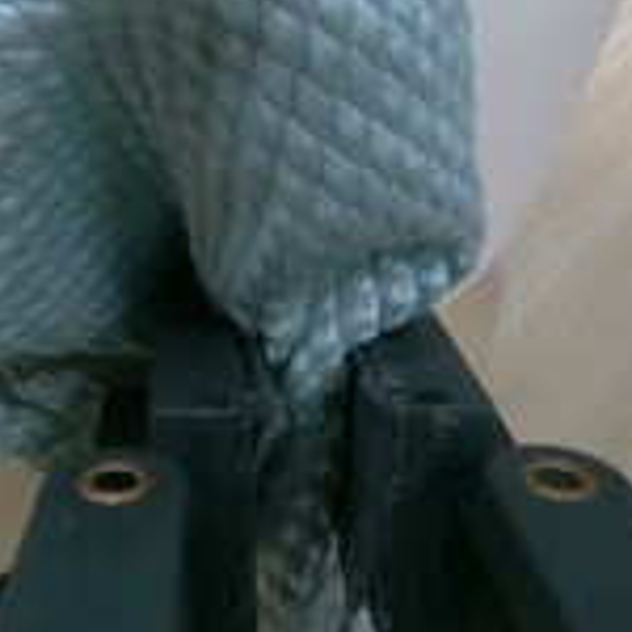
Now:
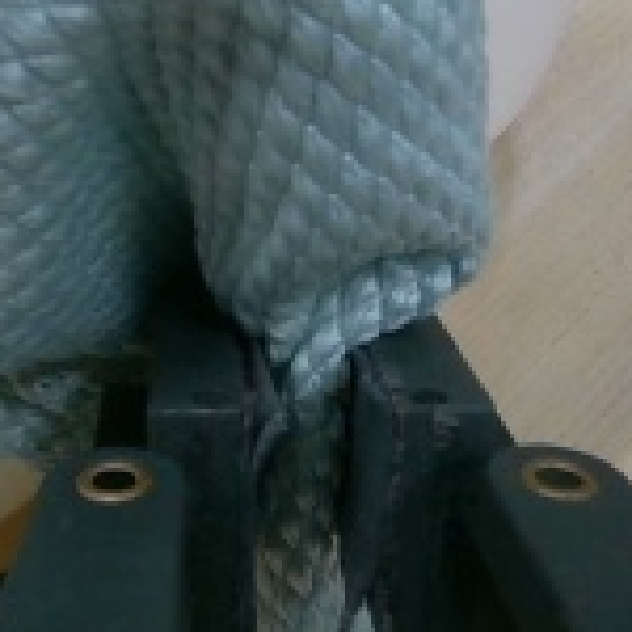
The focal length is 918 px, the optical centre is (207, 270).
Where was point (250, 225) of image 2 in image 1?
moved
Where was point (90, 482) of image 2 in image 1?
on the gripper
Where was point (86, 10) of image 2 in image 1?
moved
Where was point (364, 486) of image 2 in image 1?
on the gripper
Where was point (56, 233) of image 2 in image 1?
moved
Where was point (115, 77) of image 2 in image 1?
moved
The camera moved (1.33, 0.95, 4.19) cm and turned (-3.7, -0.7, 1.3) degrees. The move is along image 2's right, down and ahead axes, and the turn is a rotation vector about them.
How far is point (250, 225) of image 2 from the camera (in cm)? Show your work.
Same point in image 1: it moved, so can't triangulate
Depth ≈ 8.4 cm
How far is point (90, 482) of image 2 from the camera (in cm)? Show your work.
Same point in image 1: it moves with the camera, so can't triangulate
Depth ≈ 7.0 cm
